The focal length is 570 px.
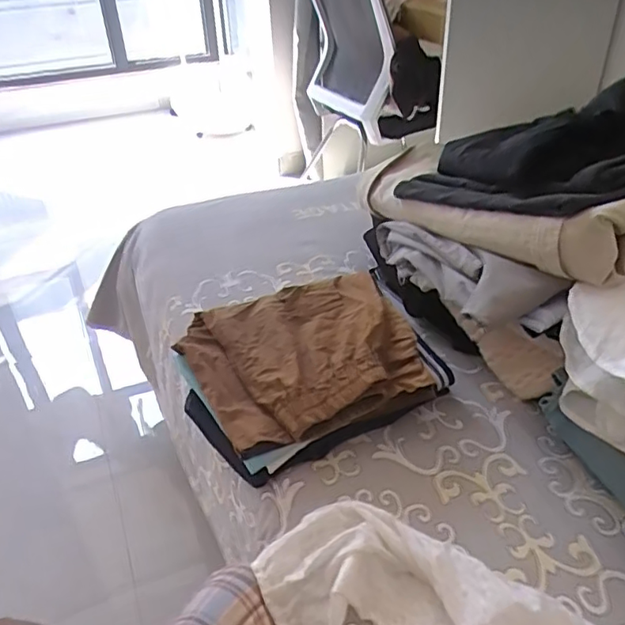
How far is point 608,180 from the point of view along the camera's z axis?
24.19 inches

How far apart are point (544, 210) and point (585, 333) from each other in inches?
5.37

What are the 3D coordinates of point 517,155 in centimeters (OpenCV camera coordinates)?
(23.9, -18.3, 66.6)

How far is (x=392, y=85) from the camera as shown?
6.458ft

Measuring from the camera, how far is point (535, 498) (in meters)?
0.611

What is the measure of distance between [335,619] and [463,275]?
1.342ft

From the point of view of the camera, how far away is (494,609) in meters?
0.470

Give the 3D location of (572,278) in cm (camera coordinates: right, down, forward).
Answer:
(27.9, -3.6, 61.3)

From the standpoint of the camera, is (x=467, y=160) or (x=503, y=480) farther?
(x=467, y=160)

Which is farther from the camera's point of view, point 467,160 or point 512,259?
point 467,160

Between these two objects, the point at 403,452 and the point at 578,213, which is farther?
the point at 403,452

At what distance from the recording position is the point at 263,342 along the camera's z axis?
2.420 feet

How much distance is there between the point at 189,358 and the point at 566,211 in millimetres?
468

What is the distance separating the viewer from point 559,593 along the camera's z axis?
1.713 feet

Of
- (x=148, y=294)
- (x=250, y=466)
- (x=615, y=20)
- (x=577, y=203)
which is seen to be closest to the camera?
(x=577, y=203)

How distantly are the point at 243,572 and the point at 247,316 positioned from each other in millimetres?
343

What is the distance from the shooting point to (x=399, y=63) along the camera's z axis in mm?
1936

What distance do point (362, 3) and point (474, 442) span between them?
2.357 m

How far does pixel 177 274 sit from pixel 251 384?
516 millimetres

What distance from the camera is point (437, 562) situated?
51.0 centimetres

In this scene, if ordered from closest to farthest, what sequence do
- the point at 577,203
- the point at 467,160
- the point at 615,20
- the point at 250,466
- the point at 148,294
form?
the point at 577,203, the point at 250,466, the point at 467,160, the point at 148,294, the point at 615,20

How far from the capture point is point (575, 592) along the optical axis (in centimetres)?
52.5

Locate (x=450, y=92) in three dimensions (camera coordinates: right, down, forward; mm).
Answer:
(449, -717, 1860)
